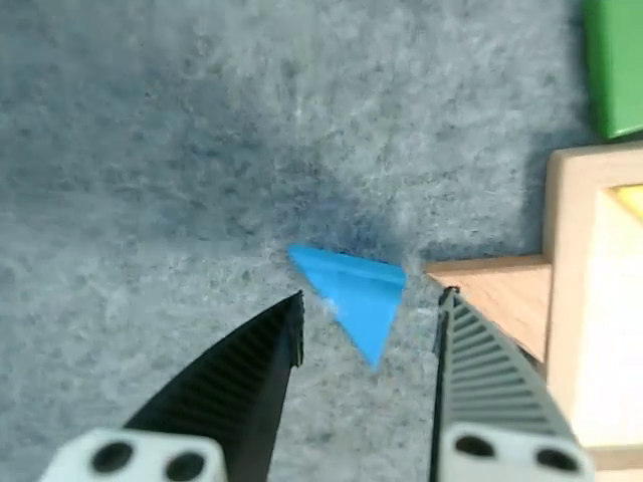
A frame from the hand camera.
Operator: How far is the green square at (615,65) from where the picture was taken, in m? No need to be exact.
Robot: around 0.11 m
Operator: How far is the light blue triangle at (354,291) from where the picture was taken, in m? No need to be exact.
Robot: around 0.13 m
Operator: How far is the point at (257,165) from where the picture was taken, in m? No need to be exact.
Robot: around 0.13 m
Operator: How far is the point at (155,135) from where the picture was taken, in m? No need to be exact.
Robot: around 0.13 m
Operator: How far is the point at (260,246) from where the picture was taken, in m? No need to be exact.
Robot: around 0.14 m
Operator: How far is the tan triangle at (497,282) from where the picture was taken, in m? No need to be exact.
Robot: around 0.13 m
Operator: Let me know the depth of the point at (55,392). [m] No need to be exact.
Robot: around 0.17 m
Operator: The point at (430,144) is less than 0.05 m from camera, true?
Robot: nope
